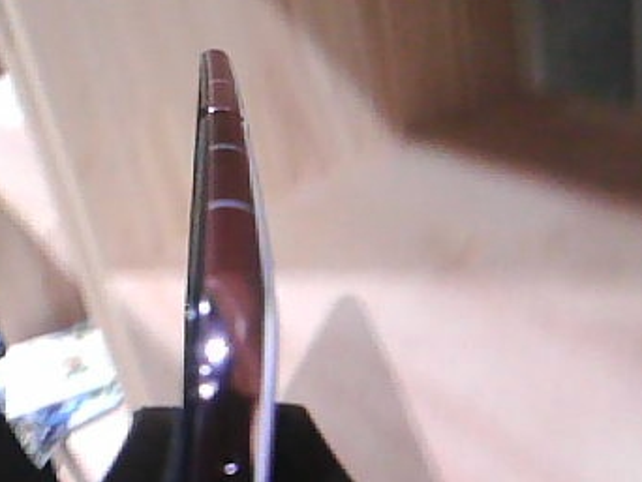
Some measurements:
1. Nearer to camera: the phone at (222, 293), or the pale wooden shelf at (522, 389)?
Going with the phone.
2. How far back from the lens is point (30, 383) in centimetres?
I'd estimate 102.2cm.
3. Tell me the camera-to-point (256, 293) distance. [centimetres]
Roughly 10.2cm.
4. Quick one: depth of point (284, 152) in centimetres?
Roughly 53.4cm.
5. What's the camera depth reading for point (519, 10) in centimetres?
Maybe 61.7cm.
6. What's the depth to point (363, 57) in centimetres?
That's 54.8cm.
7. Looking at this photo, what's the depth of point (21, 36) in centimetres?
It's roughly 43.3cm from the lens.
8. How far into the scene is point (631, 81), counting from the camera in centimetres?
It's roughly 61.7cm from the lens.
